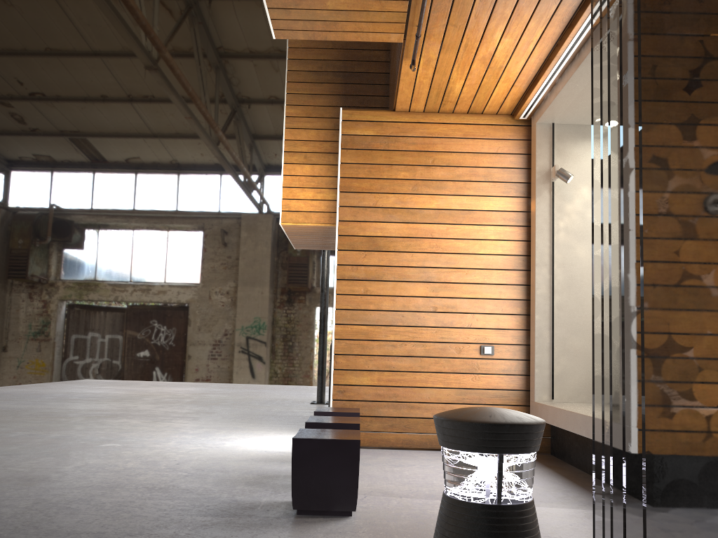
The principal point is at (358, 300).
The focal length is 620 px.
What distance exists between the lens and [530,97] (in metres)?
5.18

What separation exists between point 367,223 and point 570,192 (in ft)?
5.92

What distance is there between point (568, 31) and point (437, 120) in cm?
167

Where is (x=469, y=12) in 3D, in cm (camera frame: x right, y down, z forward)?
(72, -187, 405)

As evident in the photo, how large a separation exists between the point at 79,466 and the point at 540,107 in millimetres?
4626

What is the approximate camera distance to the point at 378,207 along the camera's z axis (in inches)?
222

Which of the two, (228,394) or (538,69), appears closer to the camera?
(538,69)

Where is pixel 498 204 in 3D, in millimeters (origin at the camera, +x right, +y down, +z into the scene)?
(1269, -864, 5635)

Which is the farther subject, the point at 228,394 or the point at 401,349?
the point at 228,394

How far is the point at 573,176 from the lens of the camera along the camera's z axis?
5.26 m

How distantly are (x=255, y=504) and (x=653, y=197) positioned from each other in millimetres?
2805

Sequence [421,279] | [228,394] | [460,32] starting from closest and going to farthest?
[460,32], [421,279], [228,394]

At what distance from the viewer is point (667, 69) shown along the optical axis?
109 centimetres

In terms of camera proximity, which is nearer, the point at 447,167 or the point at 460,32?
the point at 460,32

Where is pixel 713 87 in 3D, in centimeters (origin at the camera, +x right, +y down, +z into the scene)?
(62, -37, 109)

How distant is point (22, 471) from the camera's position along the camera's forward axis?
4015 millimetres

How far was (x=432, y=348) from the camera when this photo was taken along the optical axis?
5.51m

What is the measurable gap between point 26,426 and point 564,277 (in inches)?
213

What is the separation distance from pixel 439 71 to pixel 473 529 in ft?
13.8

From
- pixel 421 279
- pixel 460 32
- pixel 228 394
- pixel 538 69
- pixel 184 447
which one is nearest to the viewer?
pixel 460 32

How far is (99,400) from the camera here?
969cm

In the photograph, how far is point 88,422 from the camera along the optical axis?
6.81 metres

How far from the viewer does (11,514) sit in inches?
118
